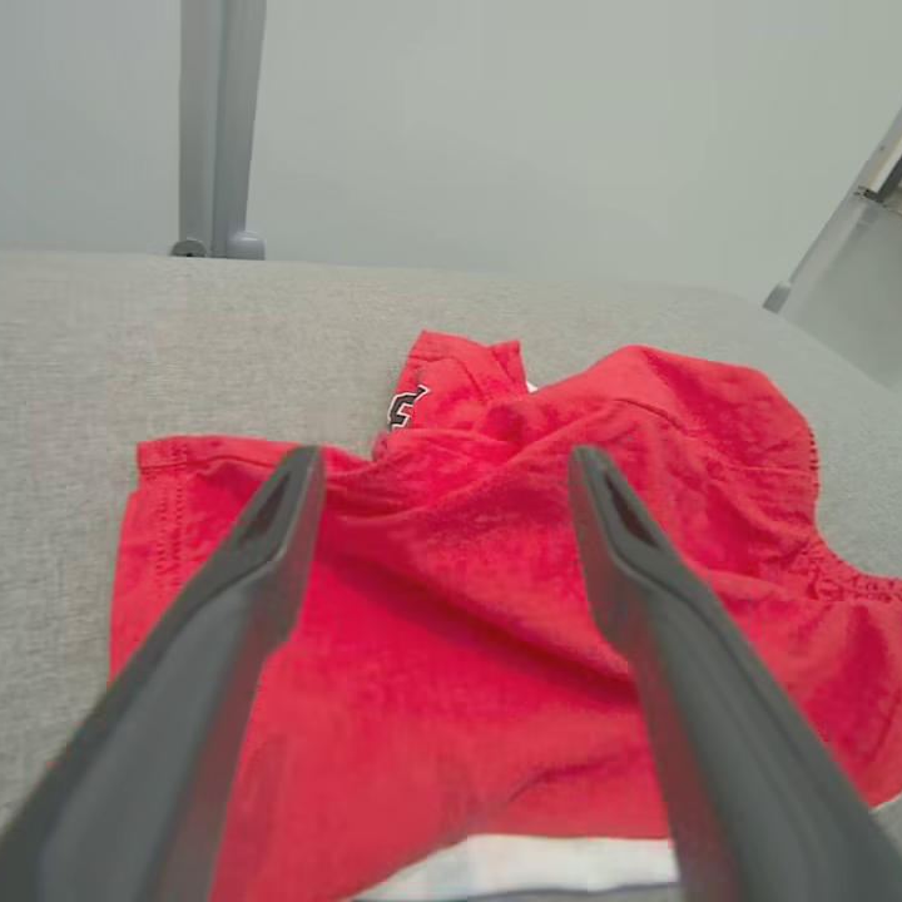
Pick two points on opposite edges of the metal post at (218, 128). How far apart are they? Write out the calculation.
Real size ~ 6.6 cm
Edges: (179, 127), (253, 129)
Size in the image = sqrt((253 - 179)**2 + (129 - 127)**2) = 74 px
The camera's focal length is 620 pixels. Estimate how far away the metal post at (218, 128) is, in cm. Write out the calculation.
Distance from the camera = focal length * real size / size in the image = 620 * 6.6 / 74 = 55.3 cm
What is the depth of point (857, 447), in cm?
37.2
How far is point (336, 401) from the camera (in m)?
0.258
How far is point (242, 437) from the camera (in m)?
0.209
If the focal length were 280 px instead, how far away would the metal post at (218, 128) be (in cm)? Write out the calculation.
Distance from the camera = focal length * real size / size in the image = 280 * 6.6 / 74 = 25.0 cm
